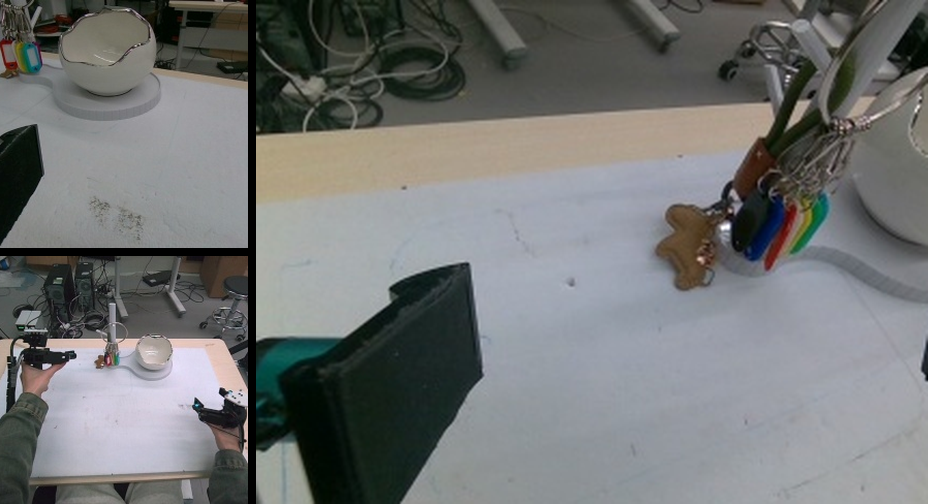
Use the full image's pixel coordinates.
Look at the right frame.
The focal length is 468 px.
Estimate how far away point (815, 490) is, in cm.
24.1
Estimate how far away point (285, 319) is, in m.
0.226
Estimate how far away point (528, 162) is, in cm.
35.4
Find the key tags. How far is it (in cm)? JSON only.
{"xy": [776, 220], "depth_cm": 26.0}
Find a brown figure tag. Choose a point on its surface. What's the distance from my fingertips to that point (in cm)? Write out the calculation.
Where the fingertips would meet: at (696, 284), depth ≈ 11.2 cm
Brown figure tag: at (687, 248), depth ≈ 30.3 cm
Forward = object depth - fingertip depth = 30.3 - 11.2 = 19.1 cm
Right of the fingertips ≈ 1.2 cm
Down from the fingertips ≈ -1.2 cm
Total distance = sqrt(forward^2 + right^2 + down^2) = sqrt(19.1^2 + 1.2^2 + (-1.2)^2) = 19.2 cm
